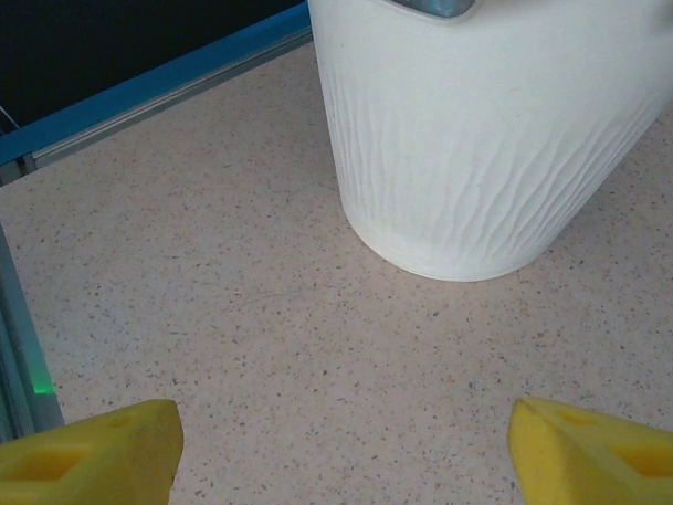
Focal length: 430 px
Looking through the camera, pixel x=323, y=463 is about 12.2 inches away.
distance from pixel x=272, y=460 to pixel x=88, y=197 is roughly 13.2 inches
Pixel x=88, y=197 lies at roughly 18.1 inches from the camera.
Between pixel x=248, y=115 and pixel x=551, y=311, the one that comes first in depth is pixel x=551, y=311.
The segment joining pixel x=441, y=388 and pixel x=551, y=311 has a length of 4.6 inches.
